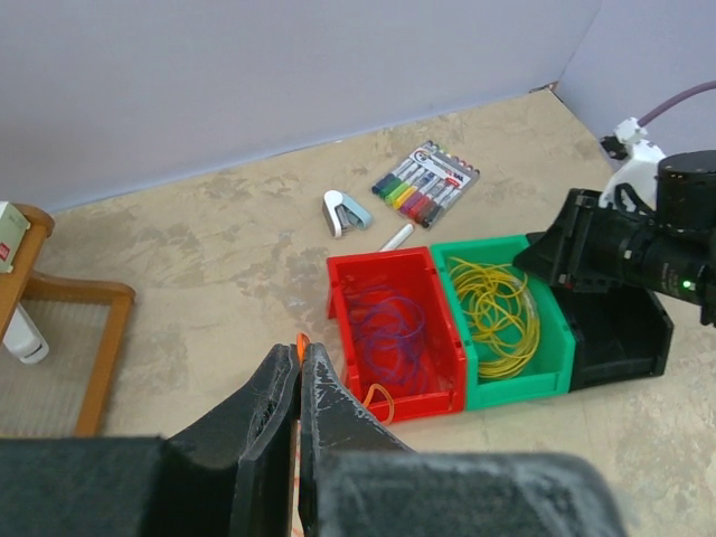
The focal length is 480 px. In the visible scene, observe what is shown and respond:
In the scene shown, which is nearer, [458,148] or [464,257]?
[464,257]

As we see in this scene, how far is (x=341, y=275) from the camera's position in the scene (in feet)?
1.74

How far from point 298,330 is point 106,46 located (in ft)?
1.22

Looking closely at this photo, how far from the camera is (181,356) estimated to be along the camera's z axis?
535 millimetres

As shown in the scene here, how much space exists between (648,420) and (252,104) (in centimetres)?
61.5

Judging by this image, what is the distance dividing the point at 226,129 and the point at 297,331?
0.965 feet

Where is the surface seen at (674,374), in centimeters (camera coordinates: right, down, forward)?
(38.0, 12.8, 60.0)

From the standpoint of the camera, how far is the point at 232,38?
0.54 m

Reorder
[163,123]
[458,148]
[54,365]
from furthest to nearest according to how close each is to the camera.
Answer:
[458,148]
[163,123]
[54,365]

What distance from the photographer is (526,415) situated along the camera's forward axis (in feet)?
1.80

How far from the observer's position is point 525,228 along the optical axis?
69.2 centimetres

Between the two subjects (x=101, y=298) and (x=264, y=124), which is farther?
(x=264, y=124)

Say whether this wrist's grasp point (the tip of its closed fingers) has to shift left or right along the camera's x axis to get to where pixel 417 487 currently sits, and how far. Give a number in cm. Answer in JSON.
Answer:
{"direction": "right", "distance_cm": 2.1}

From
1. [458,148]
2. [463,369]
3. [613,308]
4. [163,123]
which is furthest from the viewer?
[458,148]

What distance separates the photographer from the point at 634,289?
21.43 inches

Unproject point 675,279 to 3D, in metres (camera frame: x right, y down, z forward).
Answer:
(0.256, 0.009, 0.403)

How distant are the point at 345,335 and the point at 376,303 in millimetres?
82

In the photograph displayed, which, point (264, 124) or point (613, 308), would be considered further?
point (264, 124)

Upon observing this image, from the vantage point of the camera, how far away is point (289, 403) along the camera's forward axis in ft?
0.31

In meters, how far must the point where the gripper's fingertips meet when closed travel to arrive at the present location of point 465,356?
0.35

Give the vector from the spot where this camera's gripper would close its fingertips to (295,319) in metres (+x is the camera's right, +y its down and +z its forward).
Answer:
(-0.058, 0.035, 0.429)

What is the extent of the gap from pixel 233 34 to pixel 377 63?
8.38 inches

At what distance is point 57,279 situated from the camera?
521 mm

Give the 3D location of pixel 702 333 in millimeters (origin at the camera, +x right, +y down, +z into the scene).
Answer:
(437, 84, 635)

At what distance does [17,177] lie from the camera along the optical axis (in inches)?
22.09

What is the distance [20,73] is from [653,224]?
0.63 meters

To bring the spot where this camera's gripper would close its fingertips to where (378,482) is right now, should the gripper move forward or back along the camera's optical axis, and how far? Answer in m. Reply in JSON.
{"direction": "back", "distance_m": 0.116}
